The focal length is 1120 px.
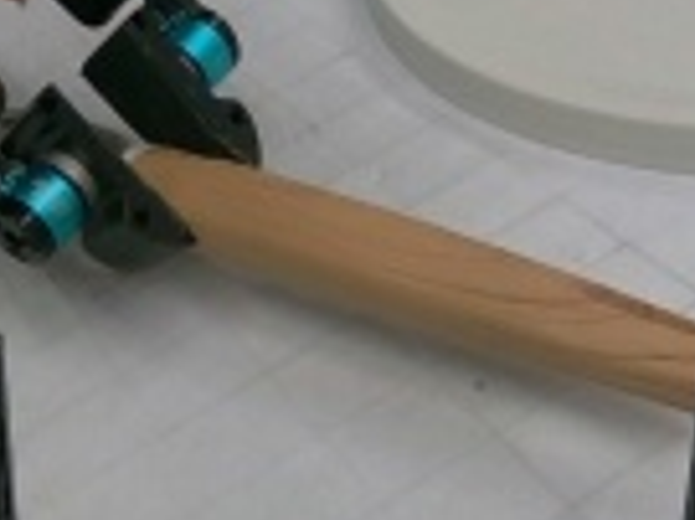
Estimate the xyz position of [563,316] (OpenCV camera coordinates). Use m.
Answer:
(0.035, 0.010, 0.188)

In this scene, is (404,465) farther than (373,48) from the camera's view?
No

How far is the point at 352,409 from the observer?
20.4cm

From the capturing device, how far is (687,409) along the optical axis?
0.183 metres

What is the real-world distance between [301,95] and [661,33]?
83 millimetres

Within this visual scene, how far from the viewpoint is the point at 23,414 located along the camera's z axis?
0.216m

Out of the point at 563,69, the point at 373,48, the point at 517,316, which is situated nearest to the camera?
the point at 517,316

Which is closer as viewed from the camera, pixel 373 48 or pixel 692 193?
pixel 692 193

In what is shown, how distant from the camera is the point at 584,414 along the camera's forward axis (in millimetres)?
195

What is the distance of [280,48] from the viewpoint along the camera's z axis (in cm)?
29.6

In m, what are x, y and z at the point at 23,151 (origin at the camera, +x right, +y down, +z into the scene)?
(-0.061, -0.020, 0.208)

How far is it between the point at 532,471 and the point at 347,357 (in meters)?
0.043

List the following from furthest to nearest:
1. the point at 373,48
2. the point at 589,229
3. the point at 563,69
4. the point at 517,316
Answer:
the point at 373,48 → the point at 563,69 → the point at 589,229 → the point at 517,316

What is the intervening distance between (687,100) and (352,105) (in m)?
0.076

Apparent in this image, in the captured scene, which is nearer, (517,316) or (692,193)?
(517,316)

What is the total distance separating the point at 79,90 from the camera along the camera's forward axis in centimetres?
29.8

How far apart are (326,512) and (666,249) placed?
8.4 centimetres

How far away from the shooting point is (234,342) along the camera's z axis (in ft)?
0.726

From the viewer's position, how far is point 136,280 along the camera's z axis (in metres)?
0.240

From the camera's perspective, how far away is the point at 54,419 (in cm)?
21.4

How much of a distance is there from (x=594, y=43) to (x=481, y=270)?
8.2 cm

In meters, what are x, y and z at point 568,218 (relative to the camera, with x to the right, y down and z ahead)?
(0.044, -0.008, 0.231)

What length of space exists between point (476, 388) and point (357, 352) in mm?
24
